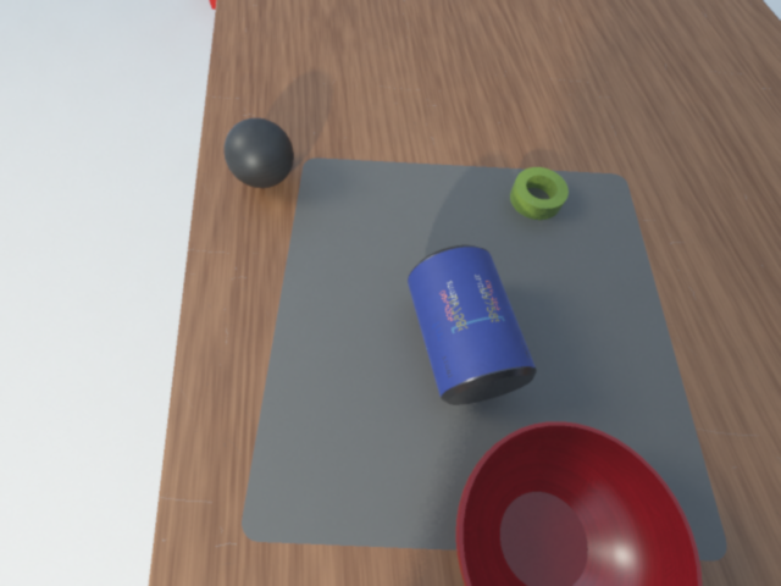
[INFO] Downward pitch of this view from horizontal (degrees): 63 deg
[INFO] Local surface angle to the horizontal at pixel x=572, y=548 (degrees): 0 deg
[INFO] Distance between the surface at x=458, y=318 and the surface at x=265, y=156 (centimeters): 24 centimeters
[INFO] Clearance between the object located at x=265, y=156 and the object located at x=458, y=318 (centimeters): 17 centimeters
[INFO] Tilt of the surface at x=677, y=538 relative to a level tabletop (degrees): 85 deg
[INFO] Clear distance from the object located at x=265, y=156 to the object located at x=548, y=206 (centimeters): 23 centimeters
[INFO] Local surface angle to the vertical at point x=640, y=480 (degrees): 11 deg
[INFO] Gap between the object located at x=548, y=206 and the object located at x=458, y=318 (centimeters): 10 centimeters
